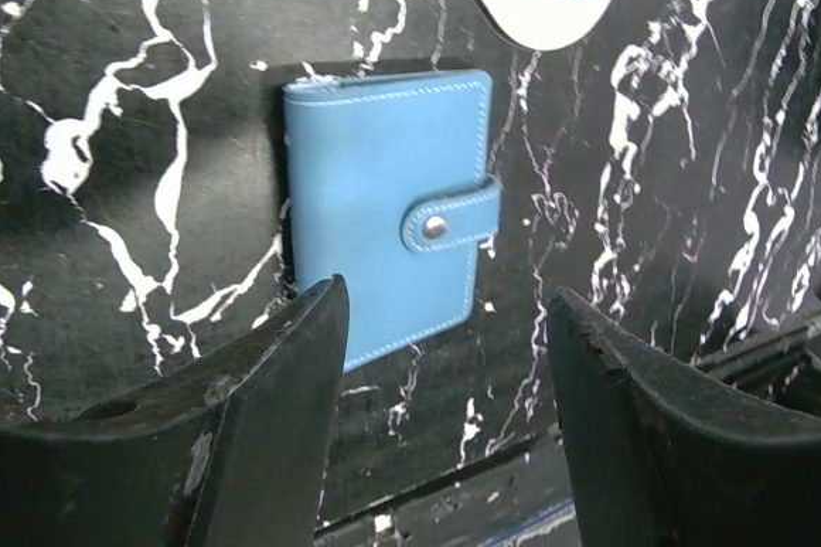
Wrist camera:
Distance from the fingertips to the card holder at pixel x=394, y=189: 6.5 cm.
